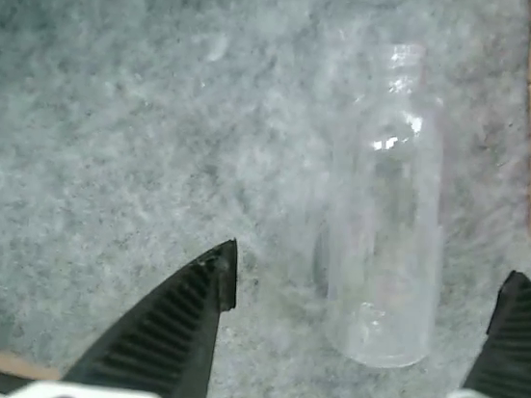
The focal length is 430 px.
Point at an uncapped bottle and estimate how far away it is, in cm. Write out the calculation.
Location: (385, 215)
Edges: (383, 366), (386, 46)
Size in pixels = sqrt((386 - 383)^2 + (366 - 46)^2) = 320 px
Real size ≈ 14.5 cm
Distance from the camera = focal length * real size / size in pixels = 430 * 14.5 / 320 = 19.5 cm
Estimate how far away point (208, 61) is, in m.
0.155
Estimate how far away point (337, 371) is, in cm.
20.4
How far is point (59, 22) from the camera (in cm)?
14.7
